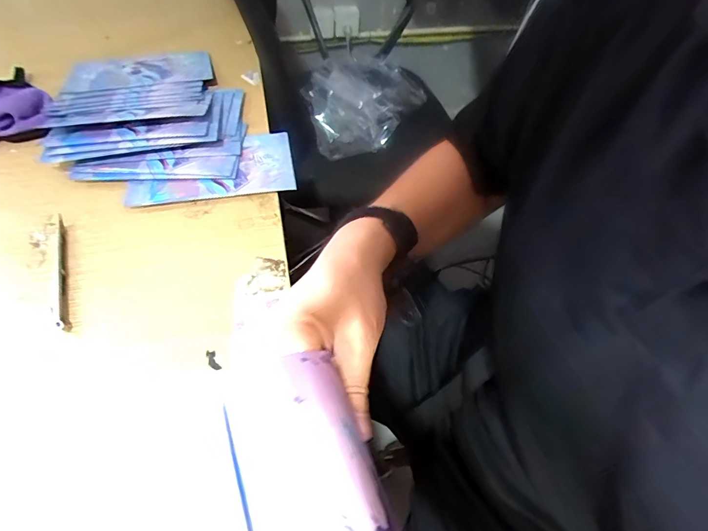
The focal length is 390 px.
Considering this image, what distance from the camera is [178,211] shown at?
469 millimetres

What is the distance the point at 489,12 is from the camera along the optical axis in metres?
1.54

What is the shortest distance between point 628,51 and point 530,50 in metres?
0.09

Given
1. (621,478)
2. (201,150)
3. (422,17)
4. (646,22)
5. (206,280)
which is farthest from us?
(422,17)

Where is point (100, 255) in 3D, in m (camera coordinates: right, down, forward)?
(-0.274, -0.011, 0.431)

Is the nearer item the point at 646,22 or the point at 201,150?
the point at 646,22

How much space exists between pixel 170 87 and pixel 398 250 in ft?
1.53

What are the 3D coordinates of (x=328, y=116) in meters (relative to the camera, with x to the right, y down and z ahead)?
(-0.052, -0.309, 0.814)

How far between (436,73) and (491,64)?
289 millimetres

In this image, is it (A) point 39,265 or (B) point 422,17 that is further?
(B) point 422,17

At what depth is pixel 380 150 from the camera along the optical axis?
0.85 m

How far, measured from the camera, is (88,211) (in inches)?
18.19

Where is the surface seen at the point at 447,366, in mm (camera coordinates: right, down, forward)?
(131, 142, 541)

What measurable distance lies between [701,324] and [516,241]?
171 mm

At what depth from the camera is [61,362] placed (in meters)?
0.37

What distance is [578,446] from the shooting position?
1.019ft

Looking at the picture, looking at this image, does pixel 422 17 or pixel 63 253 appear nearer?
pixel 63 253

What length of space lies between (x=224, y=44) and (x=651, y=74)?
36.76 inches

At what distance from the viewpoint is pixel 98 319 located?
38.6 cm

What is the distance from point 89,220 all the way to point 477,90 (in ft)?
5.48

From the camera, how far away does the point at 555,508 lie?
380 mm

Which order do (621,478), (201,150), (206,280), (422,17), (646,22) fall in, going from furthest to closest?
1. (422,17)
2. (201,150)
3. (206,280)
4. (621,478)
5. (646,22)

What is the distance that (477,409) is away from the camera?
0.45m
